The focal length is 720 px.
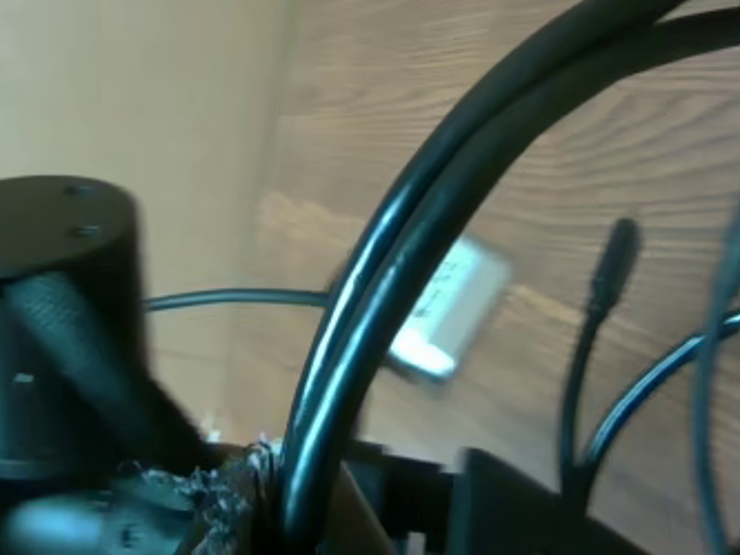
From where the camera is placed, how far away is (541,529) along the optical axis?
0.144 metres

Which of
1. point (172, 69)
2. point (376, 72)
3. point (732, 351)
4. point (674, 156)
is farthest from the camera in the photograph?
point (172, 69)

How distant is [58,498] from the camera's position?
0.183 m

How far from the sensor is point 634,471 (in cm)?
38.0

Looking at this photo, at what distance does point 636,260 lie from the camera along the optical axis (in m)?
0.390

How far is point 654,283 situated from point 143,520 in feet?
0.941

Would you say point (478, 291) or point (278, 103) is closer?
point (478, 291)

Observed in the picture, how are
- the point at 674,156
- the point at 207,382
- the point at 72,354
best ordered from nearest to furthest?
the point at 72,354 → the point at 674,156 → the point at 207,382

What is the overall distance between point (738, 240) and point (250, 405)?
24.29 inches

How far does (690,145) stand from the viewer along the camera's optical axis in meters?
0.368

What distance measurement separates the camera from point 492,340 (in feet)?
1.587

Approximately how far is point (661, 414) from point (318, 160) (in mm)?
465

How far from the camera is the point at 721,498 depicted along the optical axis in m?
0.340

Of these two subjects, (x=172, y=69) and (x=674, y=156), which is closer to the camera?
(x=674, y=156)

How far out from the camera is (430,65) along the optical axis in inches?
22.91

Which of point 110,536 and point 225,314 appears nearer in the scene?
point 110,536

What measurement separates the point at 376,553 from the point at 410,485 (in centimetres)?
10.5

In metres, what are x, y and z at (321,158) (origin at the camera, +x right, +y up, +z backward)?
(-0.052, 0.124, -0.743)

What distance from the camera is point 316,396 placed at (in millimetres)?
75

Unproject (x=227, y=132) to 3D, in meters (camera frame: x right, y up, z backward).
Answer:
(-0.175, 0.178, -0.860)

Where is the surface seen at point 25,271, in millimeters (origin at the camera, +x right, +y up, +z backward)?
(-72, 1, -145)

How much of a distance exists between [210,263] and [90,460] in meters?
0.735

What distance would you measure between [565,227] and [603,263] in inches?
1.51
